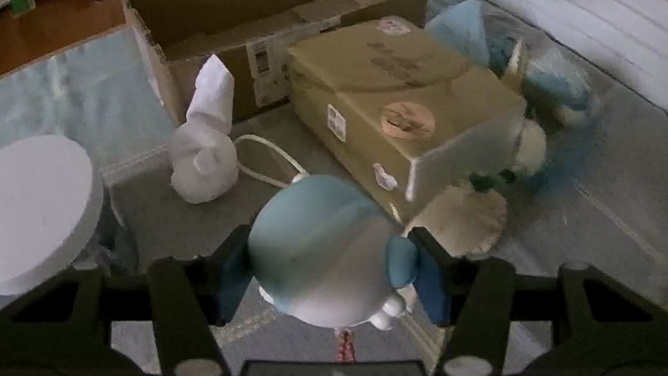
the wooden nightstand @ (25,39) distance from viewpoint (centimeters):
58
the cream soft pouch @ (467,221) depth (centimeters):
20
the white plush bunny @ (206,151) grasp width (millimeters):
37
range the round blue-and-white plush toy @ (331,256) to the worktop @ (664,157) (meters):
0.32
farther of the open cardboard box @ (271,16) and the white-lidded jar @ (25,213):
open cardboard box
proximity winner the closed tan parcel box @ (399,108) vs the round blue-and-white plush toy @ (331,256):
round blue-and-white plush toy
